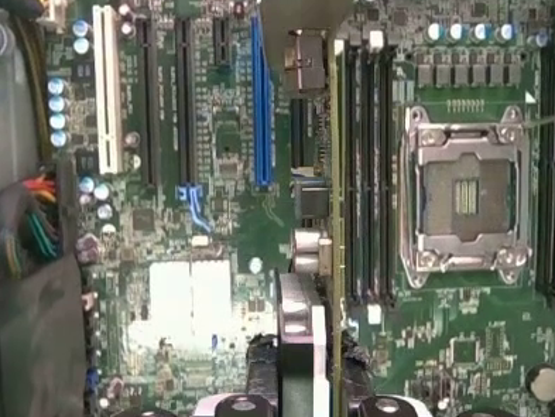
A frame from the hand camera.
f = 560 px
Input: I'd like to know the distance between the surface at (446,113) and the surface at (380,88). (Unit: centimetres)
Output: 4.1 cm
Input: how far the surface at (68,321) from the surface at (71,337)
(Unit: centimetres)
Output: 0.8 cm
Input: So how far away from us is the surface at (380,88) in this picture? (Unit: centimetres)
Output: 30.5 cm
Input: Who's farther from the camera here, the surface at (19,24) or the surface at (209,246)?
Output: the surface at (209,246)
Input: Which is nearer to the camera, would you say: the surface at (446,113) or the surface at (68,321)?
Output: the surface at (68,321)
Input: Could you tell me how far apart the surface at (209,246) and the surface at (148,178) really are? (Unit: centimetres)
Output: 5.1 cm
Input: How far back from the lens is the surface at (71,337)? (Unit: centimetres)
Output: 27.0 cm
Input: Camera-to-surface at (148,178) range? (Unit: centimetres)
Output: 29.7 cm
